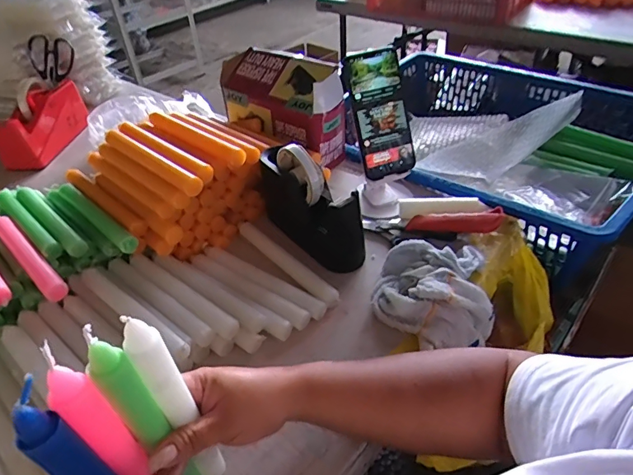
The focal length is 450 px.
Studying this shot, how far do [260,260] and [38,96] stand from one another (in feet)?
2.10

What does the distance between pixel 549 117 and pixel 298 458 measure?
72.2 cm

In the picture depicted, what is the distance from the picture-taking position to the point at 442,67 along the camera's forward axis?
39.35 inches

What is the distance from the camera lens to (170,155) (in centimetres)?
56.7

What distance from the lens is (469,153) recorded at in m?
0.78

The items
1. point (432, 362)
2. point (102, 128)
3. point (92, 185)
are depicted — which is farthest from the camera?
point (102, 128)

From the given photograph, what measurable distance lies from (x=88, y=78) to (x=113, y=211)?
611mm

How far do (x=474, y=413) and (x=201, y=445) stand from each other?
0.21 metres

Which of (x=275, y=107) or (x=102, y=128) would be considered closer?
(x=275, y=107)

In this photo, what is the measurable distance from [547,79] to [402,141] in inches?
17.70

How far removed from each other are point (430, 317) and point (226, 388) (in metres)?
0.24

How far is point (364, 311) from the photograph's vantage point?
20.20 inches

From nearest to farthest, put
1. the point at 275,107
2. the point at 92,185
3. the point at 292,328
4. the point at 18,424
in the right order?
the point at 18,424 → the point at 292,328 → the point at 92,185 → the point at 275,107

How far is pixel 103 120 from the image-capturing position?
84.1cm

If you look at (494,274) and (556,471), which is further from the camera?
(494,274)

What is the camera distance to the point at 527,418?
1.052 ft

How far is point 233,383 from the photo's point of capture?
0.34 m

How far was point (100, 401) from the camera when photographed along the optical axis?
271 millimetres

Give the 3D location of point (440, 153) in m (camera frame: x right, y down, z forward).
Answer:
(0.220, -0.148, 0.792)

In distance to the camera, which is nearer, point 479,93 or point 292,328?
point 292,328

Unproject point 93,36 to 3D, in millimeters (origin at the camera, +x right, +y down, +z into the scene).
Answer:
(-509, -460, 1020)

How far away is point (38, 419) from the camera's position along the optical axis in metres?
0.23

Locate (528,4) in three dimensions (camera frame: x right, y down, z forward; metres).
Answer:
(0.648, -0.714, 1.367)
